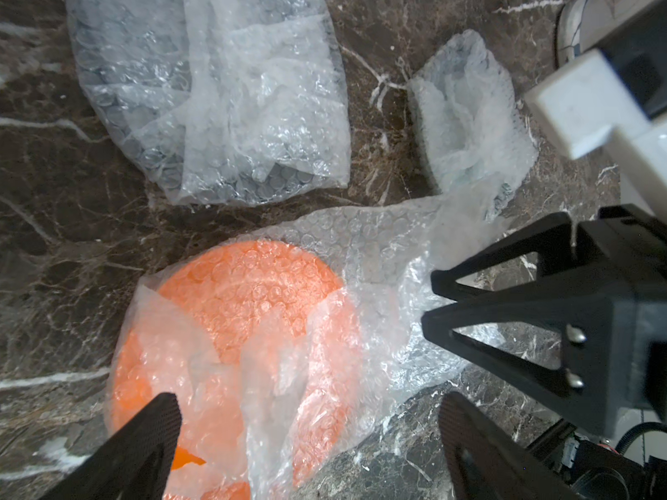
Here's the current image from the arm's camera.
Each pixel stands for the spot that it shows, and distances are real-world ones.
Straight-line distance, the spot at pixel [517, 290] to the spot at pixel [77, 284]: 0.21 meters.
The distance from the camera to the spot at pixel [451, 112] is 0.25 meters.
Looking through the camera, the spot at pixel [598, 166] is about 0.48 meters away.
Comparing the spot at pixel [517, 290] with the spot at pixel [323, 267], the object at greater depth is the spot at pixel [323, 267].
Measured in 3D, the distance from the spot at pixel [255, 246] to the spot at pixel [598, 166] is 0.57 meters.
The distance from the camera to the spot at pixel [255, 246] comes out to 0.15 meters.
